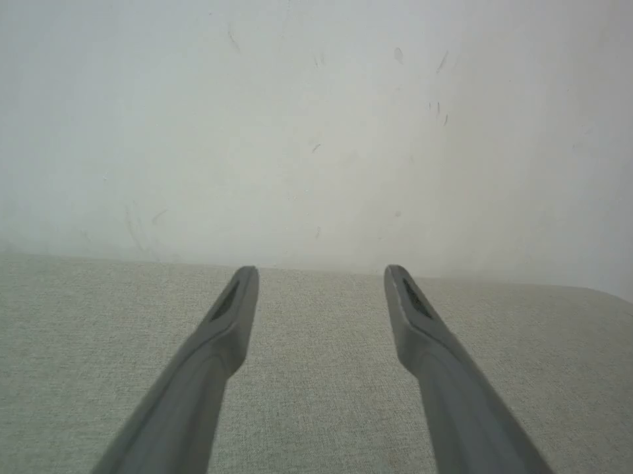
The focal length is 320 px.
Operator: Guess how far the table seen at [45, 362] is from the lens.
[a] 44.6 cm
[b] 9.6 cm
[c] 20.7 cm
[d] 96.1 cm
Robot: c
Operator: Guess how far the scuffed white wall seen at [242, 131] is from the lens.
[a] 80.6 cm
[b] 41.2 cm
[c] 158.0 cm
Robot: b
Operator: Guess how far the spot at [52, 187] is from the lens.
[a] 40.8 cm
[b] 85.5 cm
[c] 19.5 cm
[d] 9.3 cm
Robot: a
Operator: Guess how far the spot at [51, 303] is from the lens.
[a] 14.9 cm
[b] 26.1 cm
Robot: b
Operator: Guess how far the spot at [188, 33] is from the lens.
[a] 65.8 cm
[b] 34.9 cm
[c] 233.9 cm
[d] 124.0 cm
Robot: b
Operator: Guess how far the spot at [313, 327] is from the lens.
[a] 43.5 cm
[b] 26.9 cm
Robot: b
